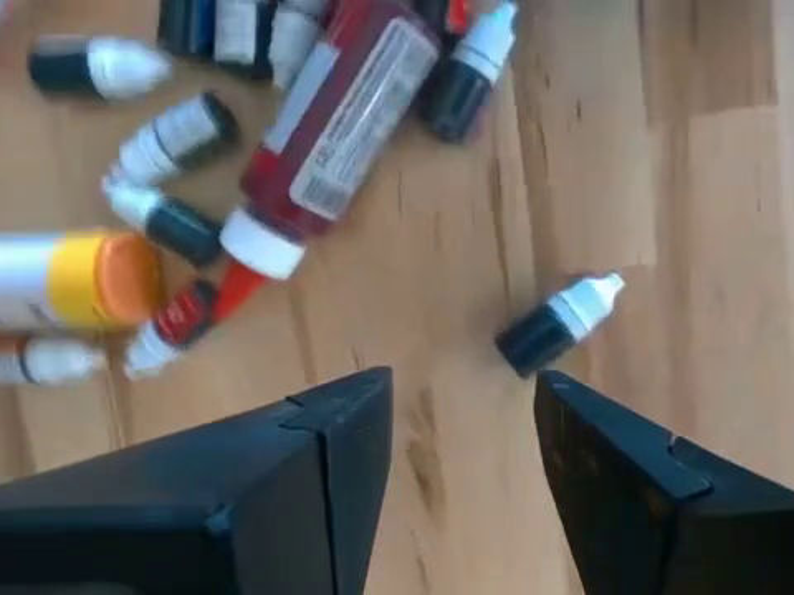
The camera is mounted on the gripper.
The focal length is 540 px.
Operator: Tool tip moves 2 inches along its heading. Still short of the small bottle at (566,319) afterwards? Answer yes or no.
Robot: yes
Operator: What side-to-side motion aligns the claw with the small bottle at (566,319)?
Robot: Best guess: 1.5 inches right.
